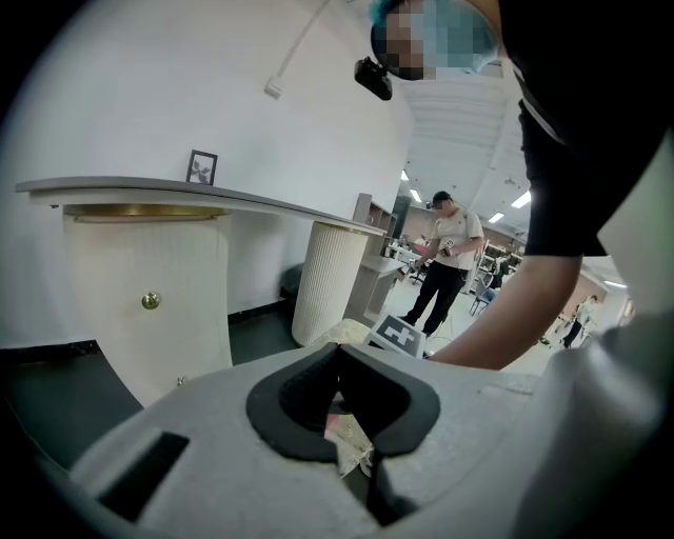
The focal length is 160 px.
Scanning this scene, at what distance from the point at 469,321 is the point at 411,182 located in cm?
422.8

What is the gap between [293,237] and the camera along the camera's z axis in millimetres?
1021

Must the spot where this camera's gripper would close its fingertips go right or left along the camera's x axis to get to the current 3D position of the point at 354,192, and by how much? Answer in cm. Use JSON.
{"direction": "right", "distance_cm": 14.2}

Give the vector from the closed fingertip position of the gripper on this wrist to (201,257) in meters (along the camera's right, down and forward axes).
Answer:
(-0.248, -0.069, 0.119)

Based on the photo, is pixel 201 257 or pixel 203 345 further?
pixel 203 345

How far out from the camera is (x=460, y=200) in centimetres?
413.0

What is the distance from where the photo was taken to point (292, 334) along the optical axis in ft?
3.060

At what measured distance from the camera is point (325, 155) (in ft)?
3.067

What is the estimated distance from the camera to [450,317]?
2502mm

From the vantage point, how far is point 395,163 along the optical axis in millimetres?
1756

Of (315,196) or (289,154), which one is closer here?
(289,154)

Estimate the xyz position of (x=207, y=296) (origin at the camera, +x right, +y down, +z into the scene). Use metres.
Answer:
(-0.264, 0.062, 0.267)

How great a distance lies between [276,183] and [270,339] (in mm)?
906

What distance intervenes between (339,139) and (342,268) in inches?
37.33

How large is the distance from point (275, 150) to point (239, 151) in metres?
0.191

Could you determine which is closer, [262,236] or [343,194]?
[262,236]

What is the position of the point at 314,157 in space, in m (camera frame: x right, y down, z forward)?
(-0.145, -0.684, 0.874)

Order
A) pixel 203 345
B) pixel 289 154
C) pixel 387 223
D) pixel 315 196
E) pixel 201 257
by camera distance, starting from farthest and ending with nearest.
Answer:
pixel 387 223, pixel 315 196, pixel 289 154, pixel 203 345, pixel 201 257

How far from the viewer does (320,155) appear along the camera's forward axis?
903 millimetres

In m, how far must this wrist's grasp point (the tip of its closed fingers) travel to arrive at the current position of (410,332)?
0.119

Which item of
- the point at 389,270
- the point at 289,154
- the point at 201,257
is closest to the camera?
the point at 201,257

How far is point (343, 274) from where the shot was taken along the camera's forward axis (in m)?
0.761

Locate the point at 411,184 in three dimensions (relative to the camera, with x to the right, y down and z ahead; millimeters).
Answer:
(2385, -2641, 4522)

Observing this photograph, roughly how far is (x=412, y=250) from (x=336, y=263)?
380.5cm

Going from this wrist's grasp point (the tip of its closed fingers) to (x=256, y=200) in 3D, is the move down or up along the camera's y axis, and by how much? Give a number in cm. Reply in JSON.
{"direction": "up", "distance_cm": 15.3}

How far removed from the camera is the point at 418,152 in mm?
2667

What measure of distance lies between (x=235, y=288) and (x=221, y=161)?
2.160 ft
